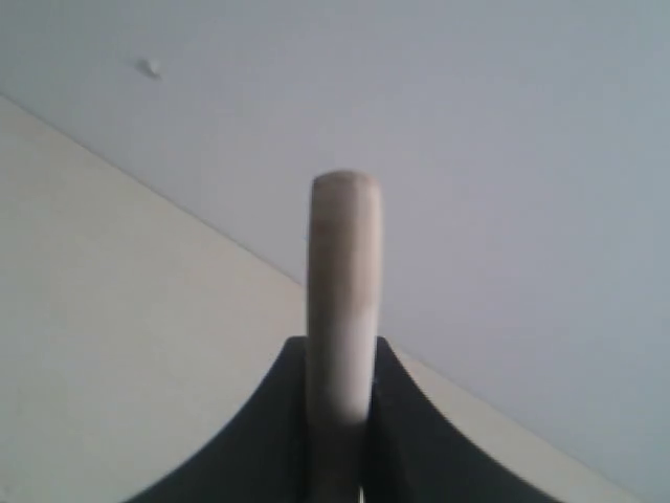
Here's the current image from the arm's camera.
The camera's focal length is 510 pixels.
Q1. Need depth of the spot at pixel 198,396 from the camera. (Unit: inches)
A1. 17.0 in

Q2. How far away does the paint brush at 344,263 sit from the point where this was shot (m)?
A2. 0.074 m

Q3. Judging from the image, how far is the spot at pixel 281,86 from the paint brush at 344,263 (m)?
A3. 0.454 m

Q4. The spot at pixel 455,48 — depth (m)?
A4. 0.452 m

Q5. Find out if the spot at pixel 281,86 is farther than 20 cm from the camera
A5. yes

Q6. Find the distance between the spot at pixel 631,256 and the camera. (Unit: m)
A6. 0.514 m

